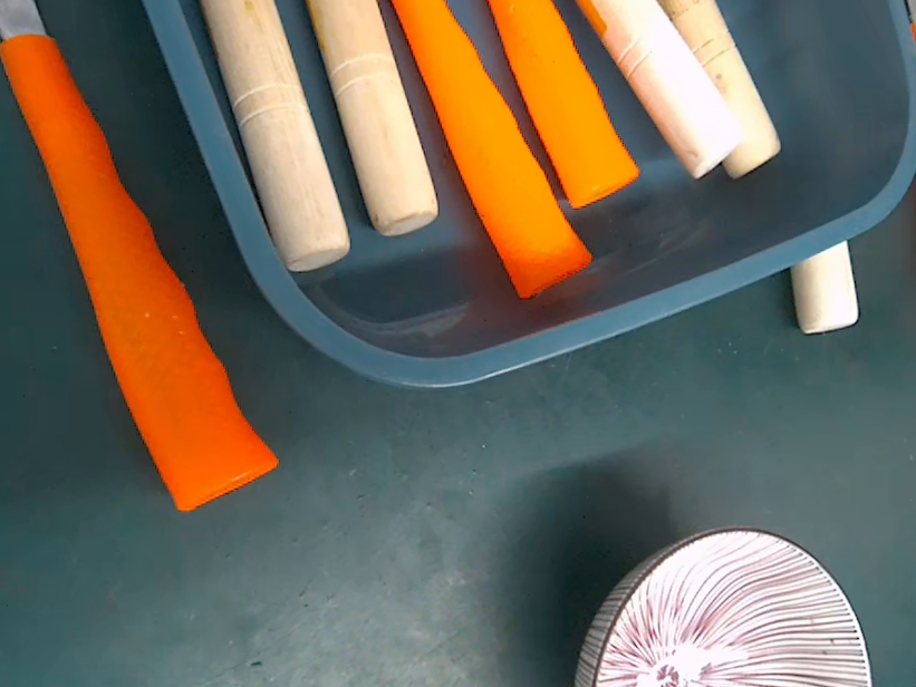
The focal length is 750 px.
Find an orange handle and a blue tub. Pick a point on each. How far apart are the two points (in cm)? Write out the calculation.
Orange handle: at (205, 444), depth ≈ 23.0 cm
Blue tub: at (413, 313), depth ≈ 26.7 cm
Gap in the image plane ≈ 7.3 cm
Depth gap = 26.7 - 23.0 = 3.7 cm
Straight-line distance = sqrt(gap in the image plane^2 + depth gap^2) = sqrt(7.3^2 + 3.7^2) = 8.2 cm
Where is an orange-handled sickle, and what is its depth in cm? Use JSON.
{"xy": [569, 114], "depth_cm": 27.5}
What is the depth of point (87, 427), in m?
0.235
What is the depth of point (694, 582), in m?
0.270
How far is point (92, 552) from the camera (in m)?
0.234
